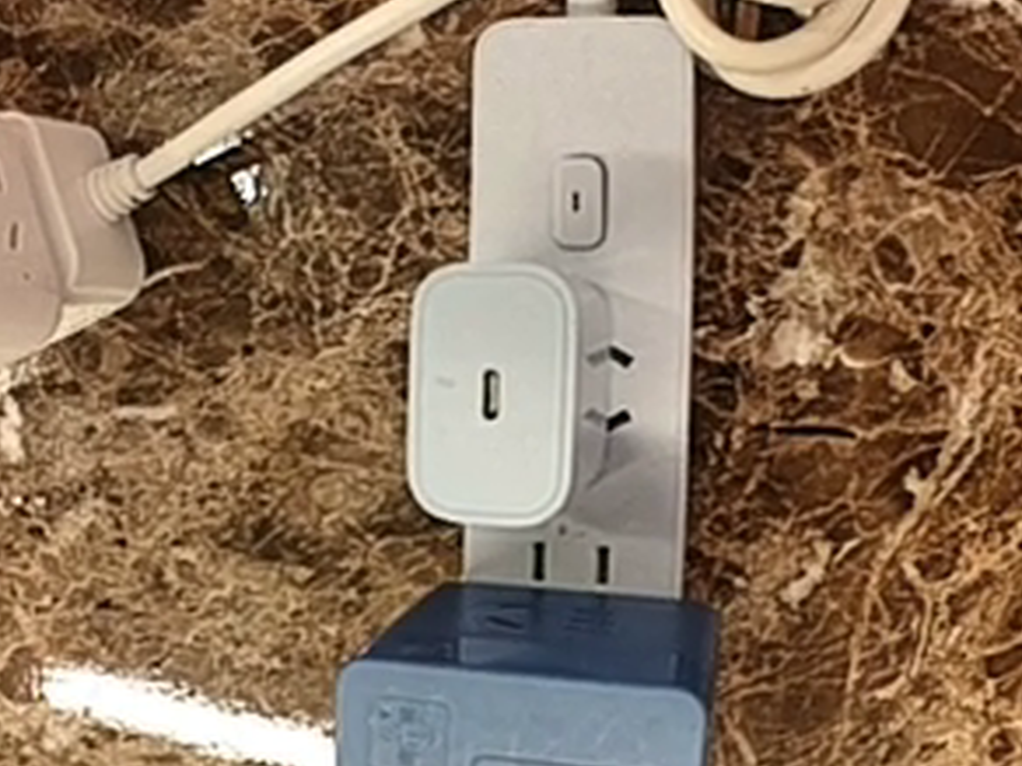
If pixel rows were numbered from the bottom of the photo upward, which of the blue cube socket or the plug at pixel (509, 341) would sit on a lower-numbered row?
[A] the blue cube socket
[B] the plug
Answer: A
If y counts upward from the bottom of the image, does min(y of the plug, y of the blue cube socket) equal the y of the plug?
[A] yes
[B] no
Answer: B
